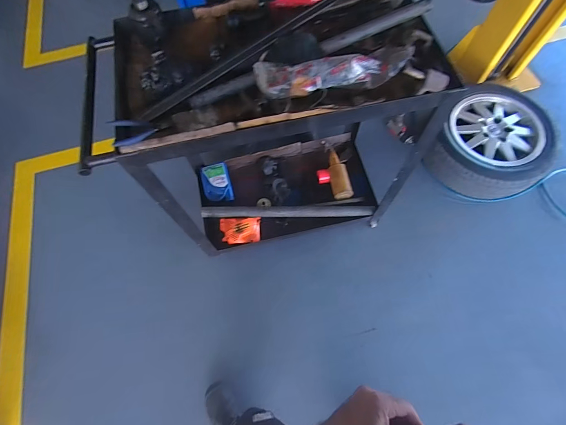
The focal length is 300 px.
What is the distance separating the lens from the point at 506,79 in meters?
1.749

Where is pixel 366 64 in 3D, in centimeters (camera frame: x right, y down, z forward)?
(20.2, -35.5, 73.2)

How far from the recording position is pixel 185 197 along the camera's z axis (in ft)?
4.965

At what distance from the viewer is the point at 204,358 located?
56.30 inches

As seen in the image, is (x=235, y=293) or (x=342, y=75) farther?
(x=235, y=293)

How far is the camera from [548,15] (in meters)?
1.453

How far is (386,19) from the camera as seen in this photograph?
0.799 m

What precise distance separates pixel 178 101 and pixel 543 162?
1.496 m

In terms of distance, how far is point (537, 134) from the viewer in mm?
1368

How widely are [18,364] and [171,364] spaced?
64.3cm

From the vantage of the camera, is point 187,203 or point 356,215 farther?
point 187,203

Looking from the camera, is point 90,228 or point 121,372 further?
point 90,228

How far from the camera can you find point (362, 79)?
734mm

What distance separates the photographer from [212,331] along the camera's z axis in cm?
145.0

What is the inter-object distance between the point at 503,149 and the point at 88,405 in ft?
7.129

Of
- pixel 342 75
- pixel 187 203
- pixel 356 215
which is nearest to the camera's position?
pixel 342 75

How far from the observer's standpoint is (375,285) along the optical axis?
2.134 m

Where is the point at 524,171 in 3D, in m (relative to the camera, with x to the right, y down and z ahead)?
(1.017, -0.173, 1.285)

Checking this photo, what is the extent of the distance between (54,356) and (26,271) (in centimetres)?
43.9

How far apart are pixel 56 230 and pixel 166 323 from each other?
76.5cm

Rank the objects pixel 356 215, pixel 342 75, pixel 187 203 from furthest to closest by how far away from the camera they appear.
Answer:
pixel 187 203, pixel 356 215, pixel 342 75

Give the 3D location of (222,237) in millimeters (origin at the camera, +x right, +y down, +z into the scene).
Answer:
(-274, 114, 1388)

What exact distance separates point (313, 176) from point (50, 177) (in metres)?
1.460
